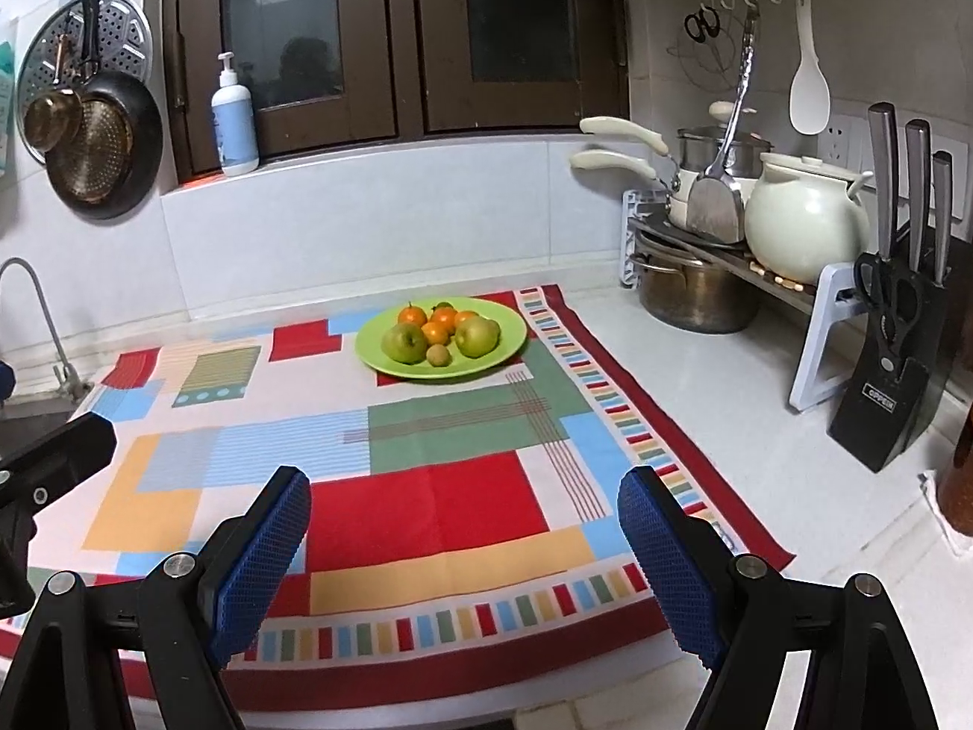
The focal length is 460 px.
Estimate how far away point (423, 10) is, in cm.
57.2
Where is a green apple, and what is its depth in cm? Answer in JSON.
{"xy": [402, 342], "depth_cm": 53.8}
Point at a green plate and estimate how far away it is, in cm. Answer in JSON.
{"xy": [514, 331], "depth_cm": 59.1}
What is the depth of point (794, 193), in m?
0.36
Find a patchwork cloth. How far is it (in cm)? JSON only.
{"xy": [464, 557], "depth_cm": 31.1}
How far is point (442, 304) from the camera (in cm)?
65.7
